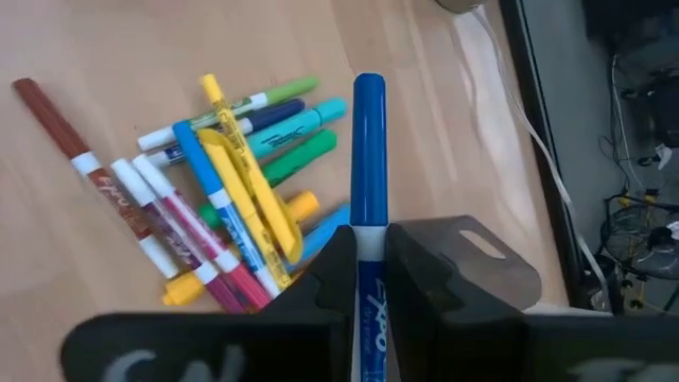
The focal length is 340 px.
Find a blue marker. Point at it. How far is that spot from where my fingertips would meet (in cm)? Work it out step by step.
Where the fingertips would meet: pixel (371, 250), depth ≈ 10.9 cm
Blue marker: pixel (368, 146), depth ≈ 10.5 cm
Ahead = object depth - fingertip depth = 10.5 - 10.9 = -0.4 cm
Right of the fingertips ≈ -0.1 cm
Down from the fingertips ≈ -3.2 cm
Total distance = √(ahead² + right² + down²) = √((-0.4)² + (-0.1)² + (-3.2)²) = 3.2 cm
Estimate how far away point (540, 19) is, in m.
1.97
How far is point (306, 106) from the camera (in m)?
0.28
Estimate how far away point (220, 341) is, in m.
0.03
